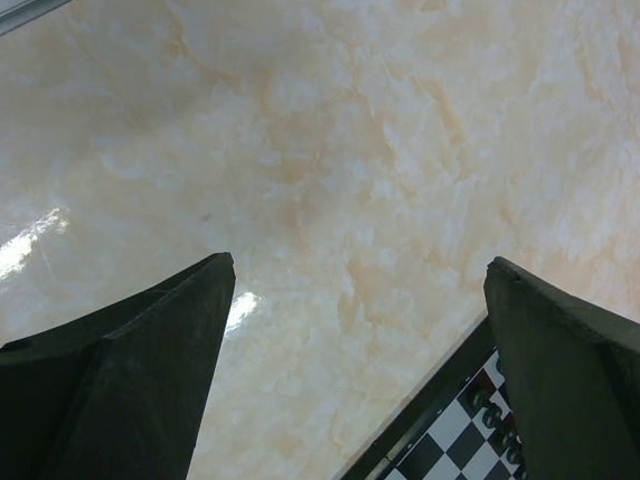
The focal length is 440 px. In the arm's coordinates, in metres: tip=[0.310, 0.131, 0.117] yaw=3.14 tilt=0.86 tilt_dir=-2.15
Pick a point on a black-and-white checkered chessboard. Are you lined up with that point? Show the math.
Black-and-white checkered chessboard: pixel (458, 449)
Where the gripper would land if lowered vertically: (257, 219)
Gap right in the picture ≈ 0.144 m
Gap up in the picture ≈ -0.197 m
Picture right, in the arm's axes = (cos(yaw), sin(yaw)) = (cos(3.14), sin(3.14)) = (-1.000, 0.002)
Picture up, in the arm's axes = (-sin(yaw), cos(yaw)) = (-0.002, -1.000)
Move = gap right * picture right + gap up * picture up = 0.144 * (-1.000, 0.002) + (-0.197) * (-0.002, -1.000) = (-0.144, 0.197) m
Goal = tip + move = (0.310, 0.131) + (-0.144, 0.197) = (0.166, 0.328) m
Length of the move = sqrt((-0.144)^2 + 0.197^2) = 0.244 m
Lined up (within 0.02 m)? 0.244 >= 0.02, so no
